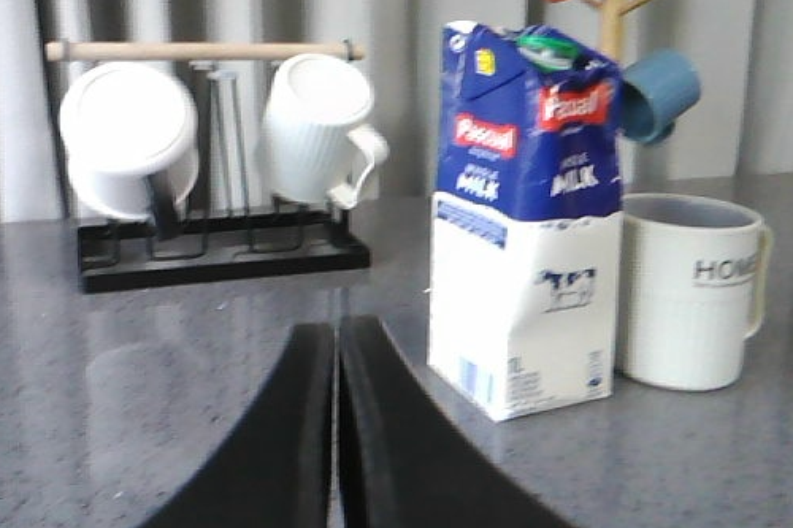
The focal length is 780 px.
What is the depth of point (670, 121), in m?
0.723
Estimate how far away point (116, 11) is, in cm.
72.2
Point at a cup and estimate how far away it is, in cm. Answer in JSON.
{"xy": [695, 252], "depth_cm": 41.5}
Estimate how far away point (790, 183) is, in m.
0.907
